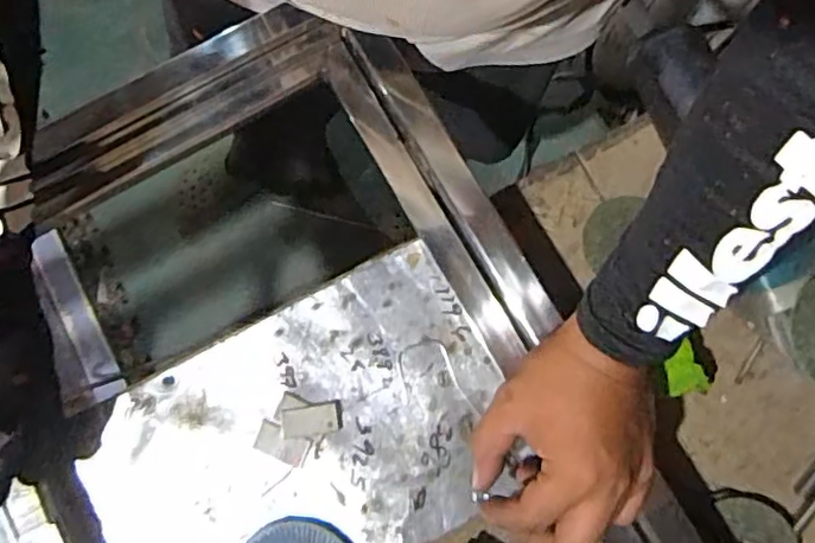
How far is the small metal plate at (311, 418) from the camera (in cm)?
49.6
